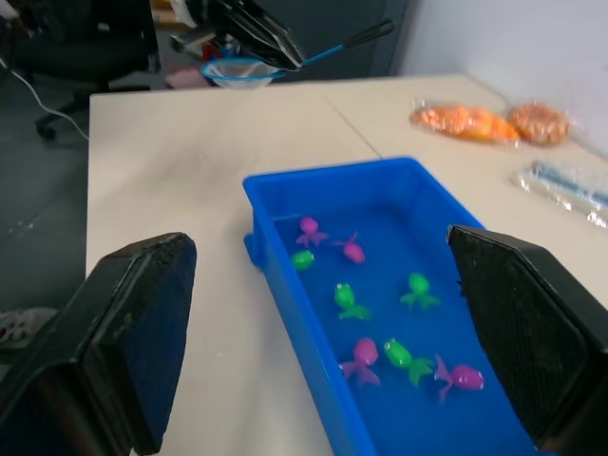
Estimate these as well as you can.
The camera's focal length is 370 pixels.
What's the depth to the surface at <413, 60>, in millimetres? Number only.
917
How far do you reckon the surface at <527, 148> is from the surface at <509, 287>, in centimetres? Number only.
64.9
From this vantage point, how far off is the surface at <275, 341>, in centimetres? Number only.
30.1
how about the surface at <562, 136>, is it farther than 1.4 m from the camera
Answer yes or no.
No
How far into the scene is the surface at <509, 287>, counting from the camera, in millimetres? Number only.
71
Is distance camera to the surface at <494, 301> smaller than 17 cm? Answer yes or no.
Yes
